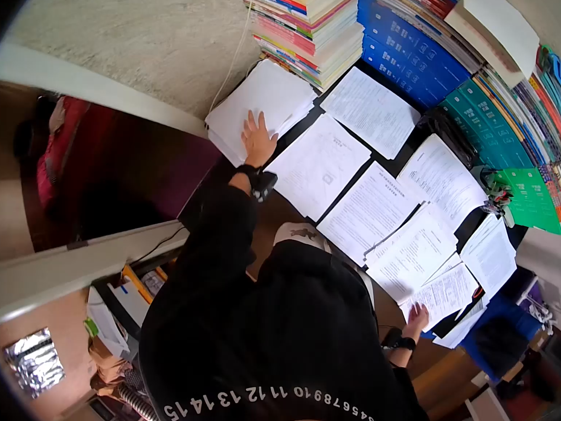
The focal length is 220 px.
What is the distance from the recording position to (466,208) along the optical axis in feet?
1.896

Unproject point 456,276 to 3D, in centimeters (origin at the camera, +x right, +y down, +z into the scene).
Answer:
(64.4, 25.5, 61.1)

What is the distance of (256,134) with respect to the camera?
57.6 cm

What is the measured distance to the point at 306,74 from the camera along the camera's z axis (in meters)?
0.607

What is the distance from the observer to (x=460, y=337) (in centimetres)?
82.7

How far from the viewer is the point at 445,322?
24.90 inches

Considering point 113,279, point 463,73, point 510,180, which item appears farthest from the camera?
point 113,279

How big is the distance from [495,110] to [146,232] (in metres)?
1.501

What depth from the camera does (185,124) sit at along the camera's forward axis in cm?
67.5

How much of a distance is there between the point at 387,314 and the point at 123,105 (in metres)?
1.671

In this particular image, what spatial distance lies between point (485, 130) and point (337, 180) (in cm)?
50.5

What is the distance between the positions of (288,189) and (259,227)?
0.358 metres

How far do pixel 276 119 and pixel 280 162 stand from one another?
14.4 cm

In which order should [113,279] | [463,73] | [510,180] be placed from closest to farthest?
[463,73], [510,180], [113,279]

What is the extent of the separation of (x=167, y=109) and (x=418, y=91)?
80.3 centimetres

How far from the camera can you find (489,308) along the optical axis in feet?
2.492

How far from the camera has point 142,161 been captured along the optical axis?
1.259 meters

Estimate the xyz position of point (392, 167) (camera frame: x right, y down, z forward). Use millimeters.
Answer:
(363, -138, 650)

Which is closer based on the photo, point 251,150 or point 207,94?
point 251,150

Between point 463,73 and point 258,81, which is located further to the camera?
point 258,81

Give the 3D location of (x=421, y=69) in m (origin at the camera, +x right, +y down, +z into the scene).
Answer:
(0.386, -0.396, 0.435)

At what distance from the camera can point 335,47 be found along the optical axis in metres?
0.484

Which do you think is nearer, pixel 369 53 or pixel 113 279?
pixel 369 53
